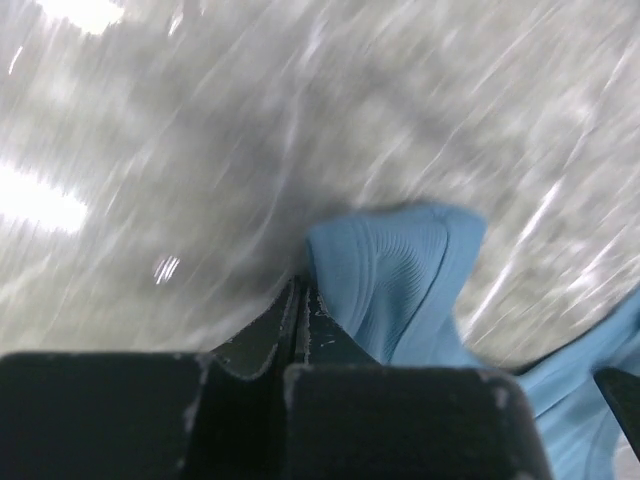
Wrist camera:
Report the depth value at point 293,339. Answer in a sentence. Answer: In this image, the depth of point 293,339 is roughly 9.1 cm.
Find the distance between point 179,77 and the camera. Answer in a sentence. Answer: In camera coordinates, point 179,77 has a depth of 11.2 cm.
Please report the distance between the lens and point 198,123. Answer in a sentence. Answer: Looking through the camera, point 198,123 is about 11.9 cm away.
